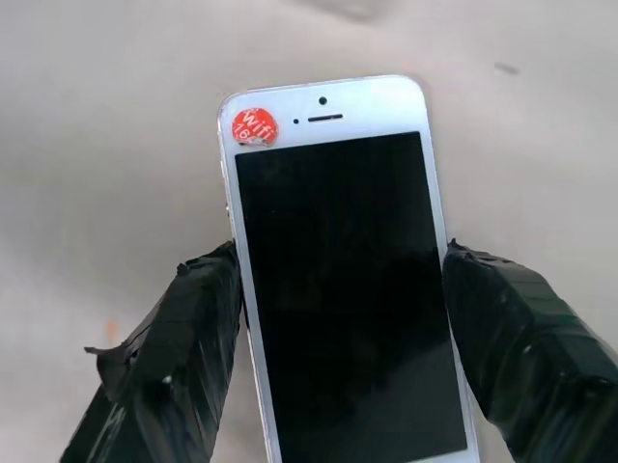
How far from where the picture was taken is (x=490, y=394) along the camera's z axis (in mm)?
71

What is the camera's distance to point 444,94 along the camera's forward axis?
10.8cm

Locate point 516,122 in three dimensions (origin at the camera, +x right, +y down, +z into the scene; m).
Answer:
(0.061, -0.031, 0.107)

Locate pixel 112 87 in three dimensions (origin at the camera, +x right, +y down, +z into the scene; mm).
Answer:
(-52, -39, 102)

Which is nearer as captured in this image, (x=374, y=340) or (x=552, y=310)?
(x=552, y=310)

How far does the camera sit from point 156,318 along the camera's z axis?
0.065 m

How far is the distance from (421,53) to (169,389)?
10.5 centimetres

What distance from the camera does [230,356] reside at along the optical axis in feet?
0.269

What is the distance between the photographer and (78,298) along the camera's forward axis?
3.91 inches

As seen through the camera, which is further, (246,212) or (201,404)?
(246,212)

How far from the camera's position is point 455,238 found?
10.5 centimetres

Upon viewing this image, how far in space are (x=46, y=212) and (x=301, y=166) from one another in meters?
0.069

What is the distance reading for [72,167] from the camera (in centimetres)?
10.1

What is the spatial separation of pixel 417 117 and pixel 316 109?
1.11 inches

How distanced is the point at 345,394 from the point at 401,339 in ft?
0.065

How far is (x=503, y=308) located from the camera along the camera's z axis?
0.069 meters

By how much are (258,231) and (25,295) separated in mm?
64

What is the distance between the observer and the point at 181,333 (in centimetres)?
6.2

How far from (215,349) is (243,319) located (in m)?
0.027

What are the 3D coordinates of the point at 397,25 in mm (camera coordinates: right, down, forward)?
(27, -58, 107)
